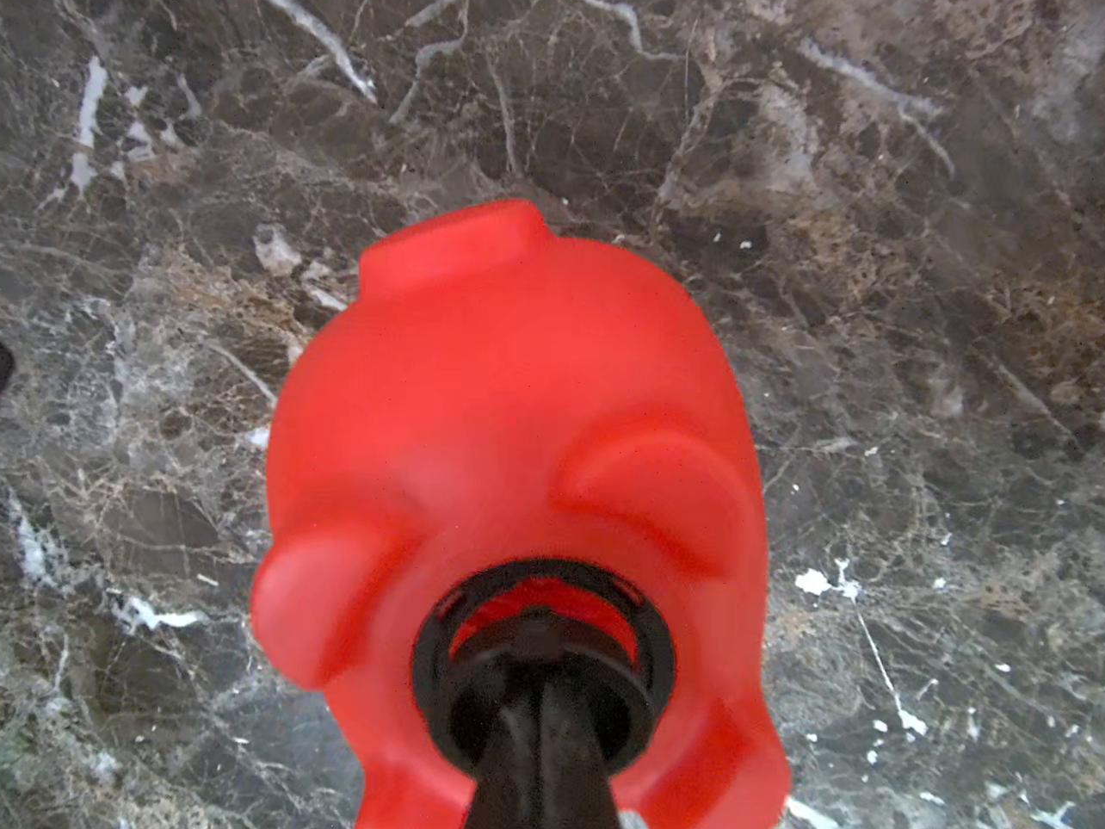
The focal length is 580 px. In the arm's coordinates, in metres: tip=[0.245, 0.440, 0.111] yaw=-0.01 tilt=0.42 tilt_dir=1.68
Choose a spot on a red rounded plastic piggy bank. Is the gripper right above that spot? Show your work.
Red rounded plastic piggy bank: pixel (512, 412)
Going straight down, the gripper lands at: (560, 528)
Gap right in the image ≈ -0.005 m
Gap up in the image ≈ 0.047 m
Image right, in the arm's axes = (cos(yaw), sin(yaw)) = (cos(-0.01), sin(-0.01)) = (1.000, -0.010)
Image up, in the arm's axes = (-sin(yaw), cos(yaw)) = (0.010, 1.000)
Move = gap right × image right + gap up × image up = -0.005 × (1.000, -0.010) + 0.047 × (0.010, 1.000) = (-0.005, 0.047) m
Goal = tip + move = (0.245, 0.440) + (-0.005, 0.047) = (0.240, 0.487) m
Length of the move = √((-0.005)² + 0.047²) = 0.047 m
Lined up (within 0.02 m)? 0.047 ≥ 0.02, so no
